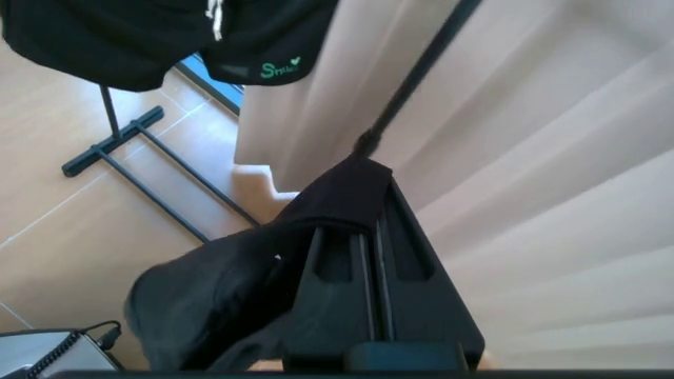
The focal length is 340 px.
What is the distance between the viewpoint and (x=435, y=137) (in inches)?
32.51

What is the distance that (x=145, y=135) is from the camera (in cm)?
125.5

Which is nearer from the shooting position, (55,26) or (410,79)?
(410,79)

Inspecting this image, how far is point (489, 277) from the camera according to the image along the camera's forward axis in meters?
0.99

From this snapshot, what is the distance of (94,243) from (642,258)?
1.44m

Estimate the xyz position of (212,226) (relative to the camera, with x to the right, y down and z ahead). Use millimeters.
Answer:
(-436, 133, 1210)

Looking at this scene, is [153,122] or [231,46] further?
[153,122]

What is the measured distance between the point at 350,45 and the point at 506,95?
33.2 centimetres

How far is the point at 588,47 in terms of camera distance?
50.2cm

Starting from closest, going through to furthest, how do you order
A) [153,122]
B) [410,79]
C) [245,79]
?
[410,79] < [245,79] < [153,122]

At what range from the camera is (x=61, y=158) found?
113.6 centimetres

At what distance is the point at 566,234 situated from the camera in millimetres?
735

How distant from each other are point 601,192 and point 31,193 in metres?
1.52

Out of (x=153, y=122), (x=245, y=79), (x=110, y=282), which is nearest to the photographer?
(x=245, y=79)

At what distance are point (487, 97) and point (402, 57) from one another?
0.19 m

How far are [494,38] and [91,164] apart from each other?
4.150 feet

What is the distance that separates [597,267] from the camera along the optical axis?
0.76 m

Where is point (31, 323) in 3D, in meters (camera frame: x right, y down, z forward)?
(-0.842, 0.373, 0.930)

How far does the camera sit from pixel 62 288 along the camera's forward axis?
98.6 cm

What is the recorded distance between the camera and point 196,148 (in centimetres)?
131.4

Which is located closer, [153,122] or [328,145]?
[328,145]

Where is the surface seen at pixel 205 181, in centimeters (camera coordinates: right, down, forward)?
(-47.7, -2.8, 125.9)

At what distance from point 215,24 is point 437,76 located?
41.1 centimetres
